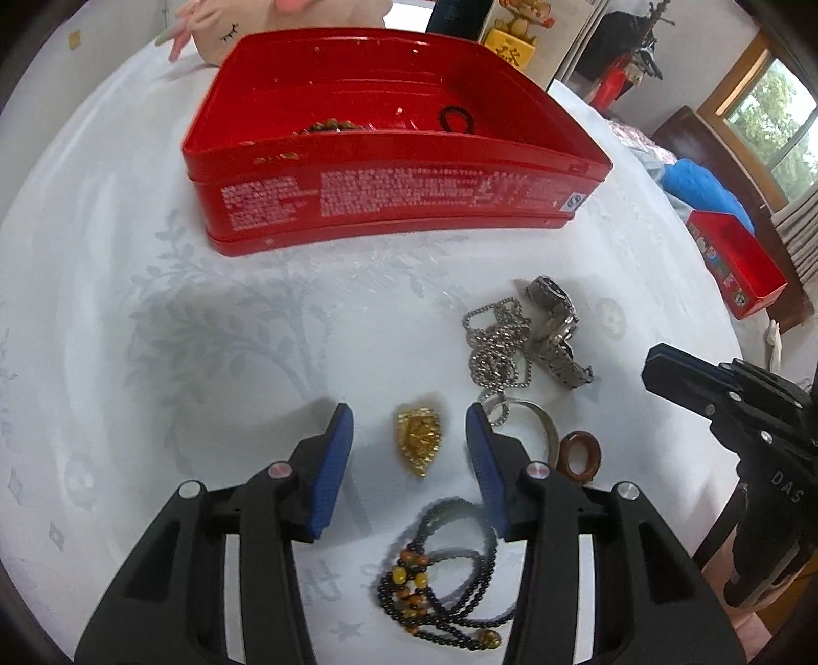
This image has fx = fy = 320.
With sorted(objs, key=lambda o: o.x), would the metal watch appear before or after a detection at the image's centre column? after
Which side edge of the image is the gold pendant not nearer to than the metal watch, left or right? right
